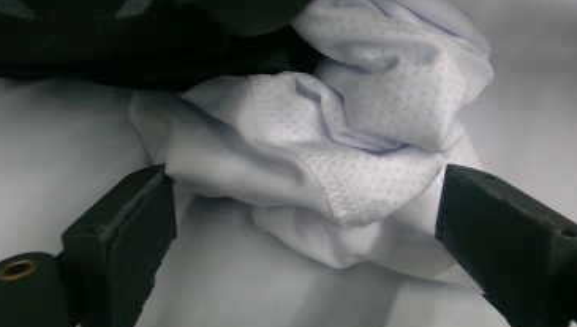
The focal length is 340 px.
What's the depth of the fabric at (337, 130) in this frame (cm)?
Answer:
Close to 9.1cm.
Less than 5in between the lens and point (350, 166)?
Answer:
yes
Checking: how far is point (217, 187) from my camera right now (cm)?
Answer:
Roughly 8.8cm from the viewpoint.
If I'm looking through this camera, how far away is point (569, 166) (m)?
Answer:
Its depth is about 0.149m.
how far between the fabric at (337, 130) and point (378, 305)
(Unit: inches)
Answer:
The distance is about 2.3in.
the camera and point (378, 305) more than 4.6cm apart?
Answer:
yes
